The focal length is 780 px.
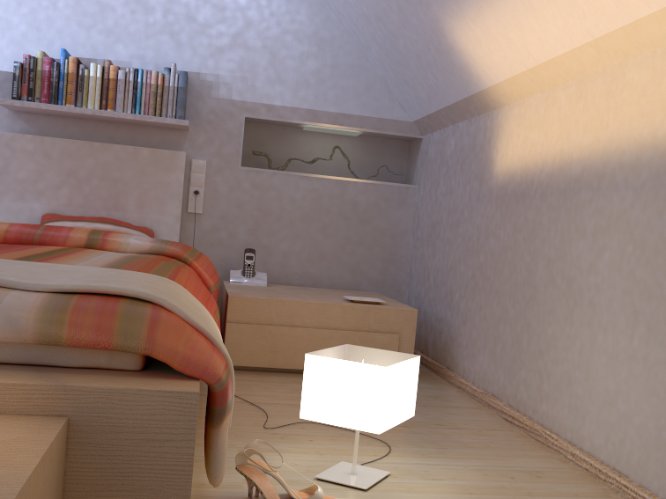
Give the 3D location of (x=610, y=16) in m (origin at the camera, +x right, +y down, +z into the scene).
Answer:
(0.80, -0.67, 2.26)

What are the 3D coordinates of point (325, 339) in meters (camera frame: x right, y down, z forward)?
(-0.03, 0.40, 3.47)

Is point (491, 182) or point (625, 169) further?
point (491, 182)

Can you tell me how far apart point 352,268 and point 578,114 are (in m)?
2.05

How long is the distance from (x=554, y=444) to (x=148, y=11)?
306 cm

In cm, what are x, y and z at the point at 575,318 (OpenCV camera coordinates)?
(78, 22, 249)

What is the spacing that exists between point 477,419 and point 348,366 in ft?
3.68

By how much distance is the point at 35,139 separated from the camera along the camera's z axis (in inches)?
159

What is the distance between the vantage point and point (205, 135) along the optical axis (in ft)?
14.1

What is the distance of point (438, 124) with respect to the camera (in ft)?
13.6

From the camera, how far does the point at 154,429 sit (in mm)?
1313

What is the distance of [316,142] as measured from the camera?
4.69 m

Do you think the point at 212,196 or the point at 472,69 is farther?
the point at 212,196

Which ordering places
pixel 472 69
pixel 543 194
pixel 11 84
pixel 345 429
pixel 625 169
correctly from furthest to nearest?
pixel 11 84
pixel 472 69
pixel 543 194
pixel 345 429
pixel 625 169

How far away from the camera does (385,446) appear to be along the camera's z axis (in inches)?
94.3

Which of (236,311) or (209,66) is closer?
(236,311)

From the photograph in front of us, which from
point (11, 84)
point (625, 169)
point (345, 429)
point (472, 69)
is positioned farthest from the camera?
point (11, 84)

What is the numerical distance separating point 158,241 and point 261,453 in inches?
63.6

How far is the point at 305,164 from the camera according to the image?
15.4 feet

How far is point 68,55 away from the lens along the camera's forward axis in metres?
4.05

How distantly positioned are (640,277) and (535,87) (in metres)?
1.06

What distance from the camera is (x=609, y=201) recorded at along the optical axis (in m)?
2.36

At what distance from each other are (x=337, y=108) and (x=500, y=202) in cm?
148
